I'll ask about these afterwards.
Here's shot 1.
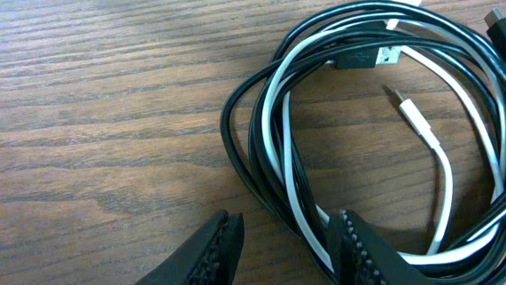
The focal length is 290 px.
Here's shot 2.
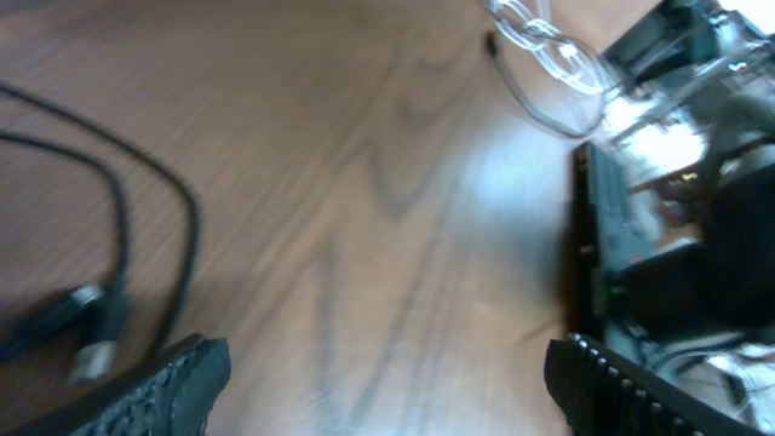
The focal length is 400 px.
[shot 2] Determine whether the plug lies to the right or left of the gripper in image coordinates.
Left
